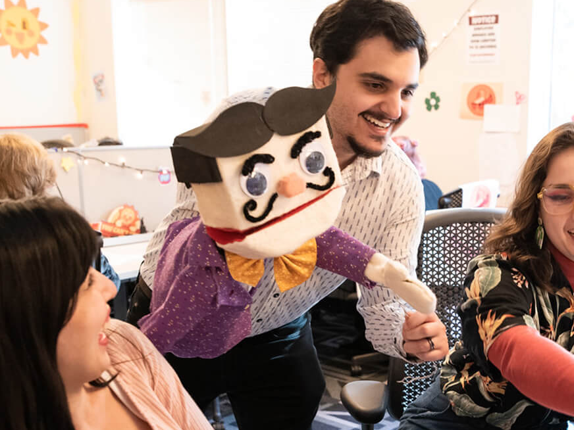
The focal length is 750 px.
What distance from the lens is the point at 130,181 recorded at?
3.67 metres

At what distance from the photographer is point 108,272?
7.38 ft

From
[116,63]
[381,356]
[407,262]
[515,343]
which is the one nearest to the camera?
[515,343]

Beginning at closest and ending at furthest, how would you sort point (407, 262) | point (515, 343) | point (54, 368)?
point (54, 368), point (515, 343), point (407, 262)

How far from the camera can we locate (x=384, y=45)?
136 cm

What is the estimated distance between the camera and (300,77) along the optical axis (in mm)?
5262

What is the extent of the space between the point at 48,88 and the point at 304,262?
17.7ft

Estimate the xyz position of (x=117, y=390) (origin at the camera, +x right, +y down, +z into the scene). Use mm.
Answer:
(-237, 248, 1053)

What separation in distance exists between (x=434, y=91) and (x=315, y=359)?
2826 millimetres

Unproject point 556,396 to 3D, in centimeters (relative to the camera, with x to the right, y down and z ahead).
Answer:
(39, 26, 104)

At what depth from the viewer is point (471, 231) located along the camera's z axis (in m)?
1.75

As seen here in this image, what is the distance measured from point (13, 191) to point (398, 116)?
1452 millimetres

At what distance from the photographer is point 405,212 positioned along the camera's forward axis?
1.56 meters

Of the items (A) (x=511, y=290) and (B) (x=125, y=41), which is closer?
(A) (x=511, y=290)

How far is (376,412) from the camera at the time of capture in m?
1.62

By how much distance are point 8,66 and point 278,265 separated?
5.27 meters

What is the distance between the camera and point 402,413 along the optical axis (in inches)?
65.4

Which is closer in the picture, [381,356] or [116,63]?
[381,356]

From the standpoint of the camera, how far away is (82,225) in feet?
2.97

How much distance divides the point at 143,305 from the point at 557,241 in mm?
853

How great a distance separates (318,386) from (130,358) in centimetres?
69

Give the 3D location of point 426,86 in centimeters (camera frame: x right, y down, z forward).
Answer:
(80, -73, 429)

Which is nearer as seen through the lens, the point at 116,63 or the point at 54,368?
the point at 54,368
